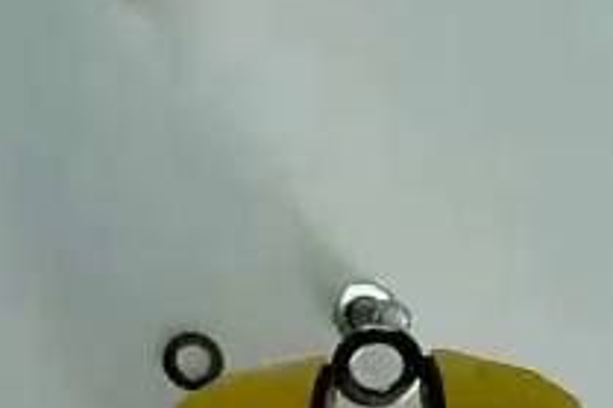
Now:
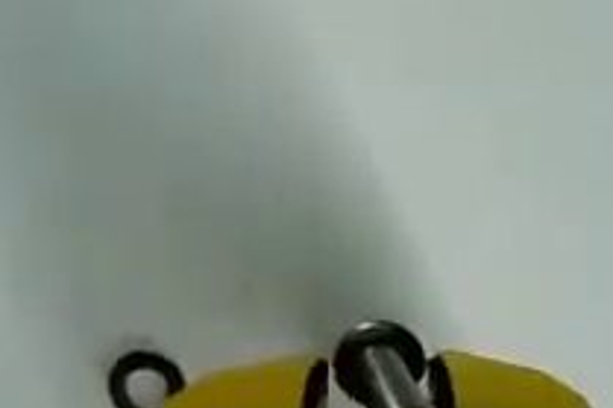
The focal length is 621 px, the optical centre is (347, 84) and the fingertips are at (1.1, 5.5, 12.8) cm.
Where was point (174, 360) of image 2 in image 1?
[215, 340]
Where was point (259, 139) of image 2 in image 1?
[274, 180]
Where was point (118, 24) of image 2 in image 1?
[162, 97]
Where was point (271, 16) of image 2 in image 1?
[278, 89]
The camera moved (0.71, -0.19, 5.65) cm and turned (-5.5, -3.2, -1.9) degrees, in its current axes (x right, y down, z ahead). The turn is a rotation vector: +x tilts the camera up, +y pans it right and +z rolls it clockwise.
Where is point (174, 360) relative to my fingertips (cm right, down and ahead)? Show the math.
Same point in image 1: (215, 340)
Lens distortion: noticeable, but triangulation still works here
With the camera's turn undone = (215, 340) rotated by (5.5, 3.2, 1.9) degrees = (248, 267)
Shift in y = 267 - 360 = -93 px
Pixels from centre = 267 - 84 = 183 px
Depth = (focal length * move down - pixels from centre * move ahead) / shift = (621 * (-0.19) - 183 * 5.65) / (-93) = (-117.99 - 1033.95) / (-93) = -1151.94 / (-93) = 12.4 cm
Right of the camera ~ -3.8 cm
Down from the camera ~ 6.1 cm
From the fingertips = (right, down, depth) - fingertips = (-3.8, 6.1, 12.4) - (1.1, 5.5, 12.8) = (-4.9, 0.6, -0.4) cm
Is that point where the fingertips would close? maybe
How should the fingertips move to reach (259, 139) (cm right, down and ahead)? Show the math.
Same point in image 1: (274, 180)
Lens distortion: small
With the camera's turn undone = (274, 180) rotated by (5.5, 3.2, 1.9) degrees = (307, 117)
Shift in x = 307 - 259 = 48 px
Pixels from centre = 307 - 347 = -40 px
Depth = (focal length * move right - pixels from centre * move ahead) / shift = (621 * 0.71 - (-40) * 5.65) / 48 = (440.91 - (-226)) / 48 = 666.91 / 48 = 13.9 cm
Right of the camera = (x - centre x) * depth / focal length = (259 - 347) * 13.9 / 621 = -2.0 cm
Down from the camera = (y - centre y) * depth / focal length = (139 - 84) * 13.9 / 621 = 1.2 cm
From the fingertips = (right, down, depth) - fingertips = (-2.0, 1.2, 13.9) - (1.1, 5.5, 12.8) = (-3.1, -4.3, 1.1) cm
Is that point where the fingertips would close? no
